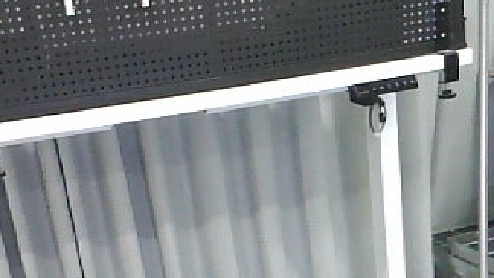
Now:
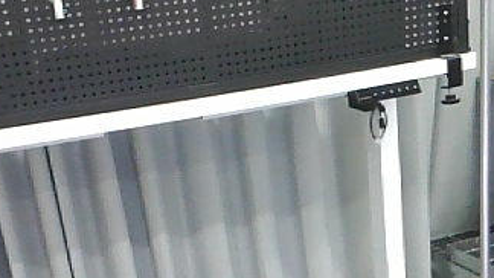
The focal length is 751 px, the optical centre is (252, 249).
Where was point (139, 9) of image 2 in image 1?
[146, 6]
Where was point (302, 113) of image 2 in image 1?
[306, 107]
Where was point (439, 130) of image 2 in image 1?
[439, 125]
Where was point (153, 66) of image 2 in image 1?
[159, 61]
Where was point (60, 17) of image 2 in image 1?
[70, 14]
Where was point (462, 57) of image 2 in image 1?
[459, 53]
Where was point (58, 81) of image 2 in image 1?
[68, 75]
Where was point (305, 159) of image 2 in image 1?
[308, 153]
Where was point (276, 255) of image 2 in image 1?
[280, 247]
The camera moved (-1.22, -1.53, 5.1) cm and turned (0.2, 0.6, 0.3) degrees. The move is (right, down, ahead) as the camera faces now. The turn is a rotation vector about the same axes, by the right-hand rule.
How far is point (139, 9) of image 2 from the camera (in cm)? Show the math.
Match in image 1: (146, 6)
Lens distortion: small
With the camera's turn undone = (146, 6) rotated by (-0.2, -0.6, -0.3) degrees = (137, 9)
Shift in x = 137 - 139 = -2 px, too small to triangulate
Estimated depth ≈ 122.0 cm
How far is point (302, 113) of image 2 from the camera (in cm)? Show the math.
Match in image 1: (306, 107)
Lens distortion: small
With the camera's turn undone = (306, 107) rotated by (-0.2, -0.6, -0.3) degrees = (297, 110)
Shift in x = 297 - 302 = -5 px, too small to triangulate
Estimated depth ≈ 205.2 cm
